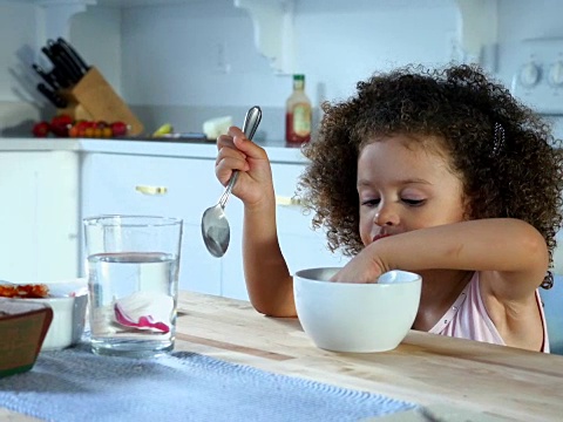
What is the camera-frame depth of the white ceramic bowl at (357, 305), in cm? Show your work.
Edges: (294, 304), (418, 310)
Real size across the view ≈ 11.4 cm
Size in the image = √((418 − 294)² + (310 − 304)²) = 124 px
Focal length ≈ 1140 px
Depth = focal length × real size ÷ size in the image = 1140 × 11.4 ÷ 124 = 104.8 cm
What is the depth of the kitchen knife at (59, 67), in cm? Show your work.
Edges: (51, 50), (65, 88)
Real size across the view ≈ 13.4 cm
Size in the image = √((65 − 51)² + (88 − 50)²) = 40 px
Depth = focal length × real size ÷ size in the image = 1140 × 13.4 ÷ 40 = 381.9 cm
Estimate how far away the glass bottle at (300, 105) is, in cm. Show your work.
Edges: (298, 74), (298, 145)
Real size across the view ≈ 21.1 cm
Size in the image = 145 − 74 = 71 px
Depth = focal length × real size ÷ size in the image = 1140 × 21.1 ÷ 71 = 338.8 cm
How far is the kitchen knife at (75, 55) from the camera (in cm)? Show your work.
Edges: (58, 37), (87, 72)
Real size across the view ≈ 14.7 cm
Size in the image = √((87 − 58)² + (72 − 37)²) = 45 px
Depth = focal length × real size ÷ size in the image = 1140 × 14.7 ÷ 45 = 372.4 cm
